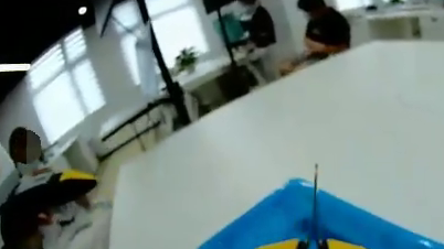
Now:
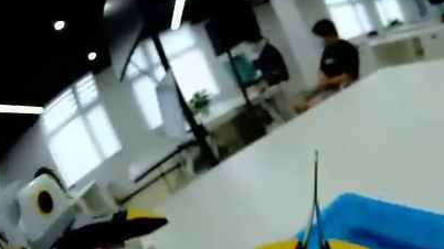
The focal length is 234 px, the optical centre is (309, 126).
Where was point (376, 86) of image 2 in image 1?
[366, 60]
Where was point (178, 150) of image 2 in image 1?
[148, 108]
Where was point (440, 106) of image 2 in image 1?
[429, 89]
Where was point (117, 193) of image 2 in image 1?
[98, 150]
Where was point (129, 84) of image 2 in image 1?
[118, 39]
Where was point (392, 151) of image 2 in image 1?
[369, 132]
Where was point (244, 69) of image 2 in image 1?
[232, 30]
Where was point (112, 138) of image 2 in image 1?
[96, 93]
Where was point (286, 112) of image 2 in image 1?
[271, 75]
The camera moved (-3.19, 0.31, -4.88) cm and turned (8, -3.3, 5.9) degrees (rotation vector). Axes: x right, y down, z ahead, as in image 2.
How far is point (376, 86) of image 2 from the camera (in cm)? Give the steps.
In image 1: (366, 60)
Lens distortion: small
Without the rotation = (366, 60) rotated by (-8, 3.3, -5.9) degrees = (373, 87)
Parallax in x = 373 - 376 = -3 px, too small to triangulate
Estimated depth ≈ 86.6 cm
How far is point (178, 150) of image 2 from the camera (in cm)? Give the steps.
In image 1: (148, 108)
Lens distortion: too large to triangulate
Estimated depth ≈ 66.1 cm
